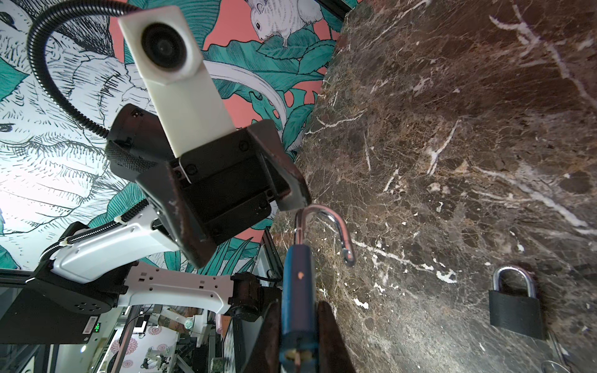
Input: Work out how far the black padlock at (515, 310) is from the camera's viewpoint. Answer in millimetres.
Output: roughly 171 millimetres
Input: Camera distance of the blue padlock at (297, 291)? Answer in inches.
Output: roughly 3.1 inches
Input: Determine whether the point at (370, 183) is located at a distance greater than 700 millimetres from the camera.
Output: no
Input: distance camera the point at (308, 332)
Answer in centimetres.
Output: roughly 6.9 centimetres
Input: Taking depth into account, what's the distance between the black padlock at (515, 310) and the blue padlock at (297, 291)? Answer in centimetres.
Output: roughly 21.1 centimetres
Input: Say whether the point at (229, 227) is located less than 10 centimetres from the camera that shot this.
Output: no
